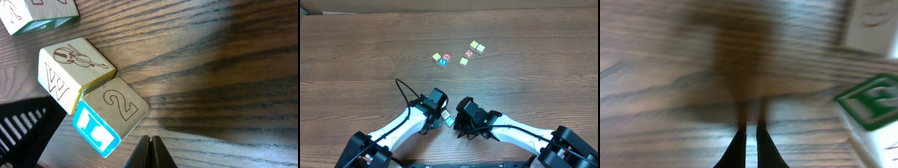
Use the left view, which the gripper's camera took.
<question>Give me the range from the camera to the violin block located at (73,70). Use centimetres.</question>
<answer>8.7cm</answer>
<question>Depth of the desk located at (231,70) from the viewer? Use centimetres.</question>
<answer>7.1cm</answer>
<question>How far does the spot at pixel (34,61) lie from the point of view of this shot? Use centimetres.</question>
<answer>16.0cm</answer>
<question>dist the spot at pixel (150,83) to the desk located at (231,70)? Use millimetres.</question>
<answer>44mm</answer>
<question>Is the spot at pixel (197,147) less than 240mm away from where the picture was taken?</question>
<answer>yep</answer>
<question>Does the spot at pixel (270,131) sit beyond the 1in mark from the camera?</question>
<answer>yep</answer>
